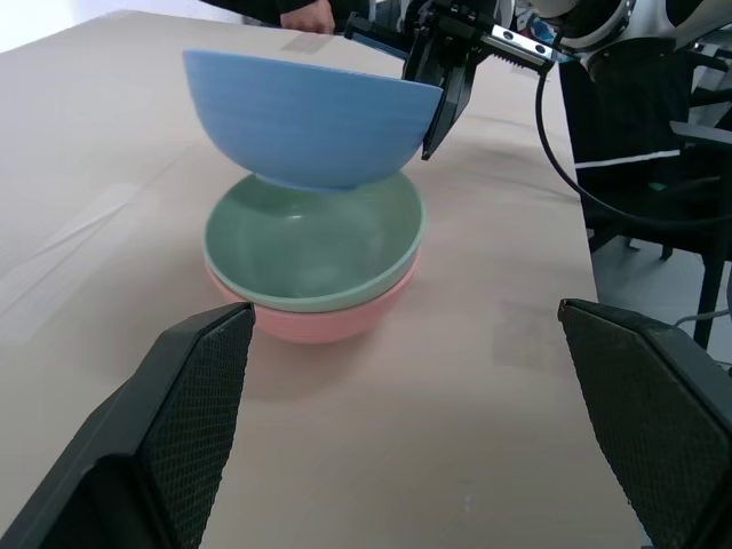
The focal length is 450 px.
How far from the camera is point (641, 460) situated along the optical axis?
0.073 m

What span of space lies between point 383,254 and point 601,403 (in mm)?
228

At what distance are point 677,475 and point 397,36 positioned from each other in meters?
0.310

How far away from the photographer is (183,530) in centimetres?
6.4

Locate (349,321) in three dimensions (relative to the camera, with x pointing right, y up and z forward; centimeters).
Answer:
(-0.9, -2.3, 23.3)

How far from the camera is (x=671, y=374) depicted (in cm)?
6.6

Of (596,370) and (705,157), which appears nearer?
(596,370)

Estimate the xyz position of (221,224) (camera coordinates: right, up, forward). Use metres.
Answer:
(-0.089, 0.032, 0.278)

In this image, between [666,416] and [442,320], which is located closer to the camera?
[666,416]

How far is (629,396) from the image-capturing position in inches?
2.99

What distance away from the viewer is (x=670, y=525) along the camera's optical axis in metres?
0.066

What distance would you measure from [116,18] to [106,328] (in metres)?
0.734

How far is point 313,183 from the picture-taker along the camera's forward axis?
0.763ft

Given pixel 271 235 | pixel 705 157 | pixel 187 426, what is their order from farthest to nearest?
1. pixel 705 157
2. pixel 271 235
3. pixel 187 426

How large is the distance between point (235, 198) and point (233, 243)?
29 mm

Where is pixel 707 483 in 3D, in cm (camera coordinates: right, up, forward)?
(4.6, -2.8, 6.0)

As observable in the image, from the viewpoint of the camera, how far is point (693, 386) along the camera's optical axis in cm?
6.3

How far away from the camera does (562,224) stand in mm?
384

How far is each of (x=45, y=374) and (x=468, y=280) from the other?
0.910 ft

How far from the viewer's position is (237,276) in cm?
27.8

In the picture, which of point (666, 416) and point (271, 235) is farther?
point (271, 235)

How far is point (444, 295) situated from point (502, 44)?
0.540 ft

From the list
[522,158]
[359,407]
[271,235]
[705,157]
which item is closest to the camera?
[359,407]
